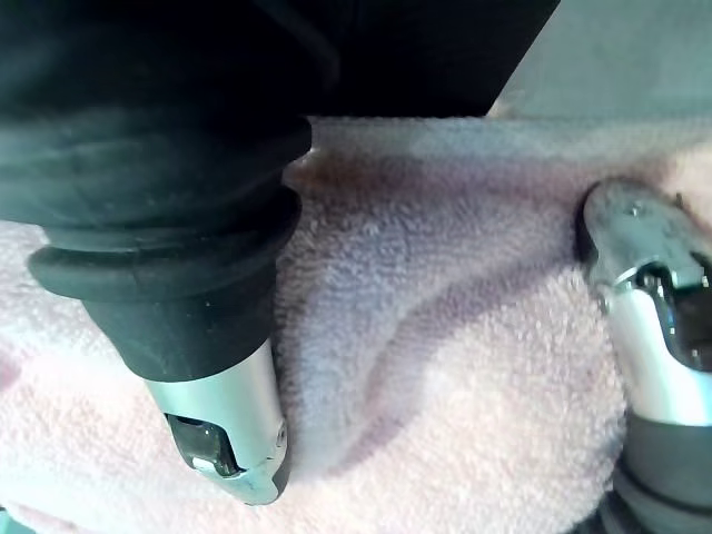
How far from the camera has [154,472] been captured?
0.319 ft

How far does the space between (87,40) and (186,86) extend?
0.117ft

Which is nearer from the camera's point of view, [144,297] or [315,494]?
[144,297]

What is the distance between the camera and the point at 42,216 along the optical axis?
0.223 ft

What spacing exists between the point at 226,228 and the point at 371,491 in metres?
0.093

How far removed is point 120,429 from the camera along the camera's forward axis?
9.8cm

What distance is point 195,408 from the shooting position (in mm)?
69

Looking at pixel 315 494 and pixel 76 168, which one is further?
pixel 315 494

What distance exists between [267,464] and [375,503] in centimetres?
4.1

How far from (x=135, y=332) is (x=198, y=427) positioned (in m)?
0.026

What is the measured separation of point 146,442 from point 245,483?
3.6cm

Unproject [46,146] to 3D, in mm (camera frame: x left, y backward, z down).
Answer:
(60, -65, -27)

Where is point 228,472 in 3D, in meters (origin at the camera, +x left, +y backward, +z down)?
(0.028, -0.079, 0.046)

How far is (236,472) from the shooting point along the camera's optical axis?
0.263ft

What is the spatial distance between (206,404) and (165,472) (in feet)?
0.162

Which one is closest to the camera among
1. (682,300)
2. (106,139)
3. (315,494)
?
(106,139)

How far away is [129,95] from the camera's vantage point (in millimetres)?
65

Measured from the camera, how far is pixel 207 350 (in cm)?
6.2

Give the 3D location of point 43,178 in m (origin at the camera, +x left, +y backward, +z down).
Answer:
(0.055, -0.059, -0.018)

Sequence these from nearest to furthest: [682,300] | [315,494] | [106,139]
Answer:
[106,139]
[682,300]
[315,494]

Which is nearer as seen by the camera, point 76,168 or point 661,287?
point 76,168

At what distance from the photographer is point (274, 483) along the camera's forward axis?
0.289ft

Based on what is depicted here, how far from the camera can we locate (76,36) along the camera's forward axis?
0.200ft
